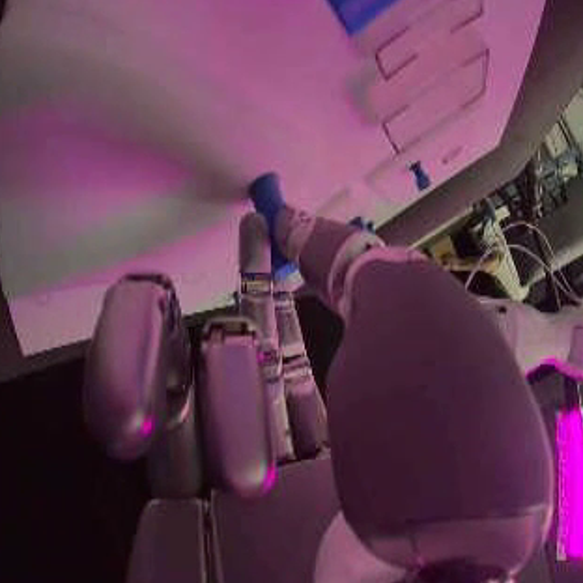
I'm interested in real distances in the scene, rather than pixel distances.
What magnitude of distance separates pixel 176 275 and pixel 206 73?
0.143 metres

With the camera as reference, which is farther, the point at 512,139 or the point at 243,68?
the point at 512,139

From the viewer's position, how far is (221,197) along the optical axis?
0.145m

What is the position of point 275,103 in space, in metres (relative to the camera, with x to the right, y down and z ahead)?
(-0.009, -0.068, 0.104)

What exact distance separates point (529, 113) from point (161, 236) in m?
0.390

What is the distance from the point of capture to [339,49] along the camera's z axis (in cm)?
8.8

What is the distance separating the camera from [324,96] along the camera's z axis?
4.30 inches

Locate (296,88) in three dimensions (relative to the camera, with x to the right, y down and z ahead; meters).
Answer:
(-0.001, -0.072, 0.100)

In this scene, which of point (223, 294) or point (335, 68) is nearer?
point (335, 68)

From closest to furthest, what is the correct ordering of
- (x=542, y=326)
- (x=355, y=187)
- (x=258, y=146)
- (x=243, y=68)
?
(x=243, y=68), (x=258, y=146), (x=355, y=187), (x=542, y=326)

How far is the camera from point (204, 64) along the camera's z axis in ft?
0.246

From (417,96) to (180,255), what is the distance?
0.557ft

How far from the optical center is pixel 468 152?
22.5cm

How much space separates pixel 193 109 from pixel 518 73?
9.12 inches

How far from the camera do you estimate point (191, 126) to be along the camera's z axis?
0.095 metres

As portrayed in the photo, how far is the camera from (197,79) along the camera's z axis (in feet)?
0.258

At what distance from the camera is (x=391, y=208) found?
0.286 meters

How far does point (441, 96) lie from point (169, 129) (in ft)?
0.445

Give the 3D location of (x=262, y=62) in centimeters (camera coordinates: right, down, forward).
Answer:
(-1.4, -7.0, 8.3)

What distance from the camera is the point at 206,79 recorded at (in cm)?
8.0

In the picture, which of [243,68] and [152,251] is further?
[152,251]

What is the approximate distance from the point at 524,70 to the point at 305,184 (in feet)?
0.647

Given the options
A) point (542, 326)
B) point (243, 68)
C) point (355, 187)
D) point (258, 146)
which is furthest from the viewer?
point (542, 326)
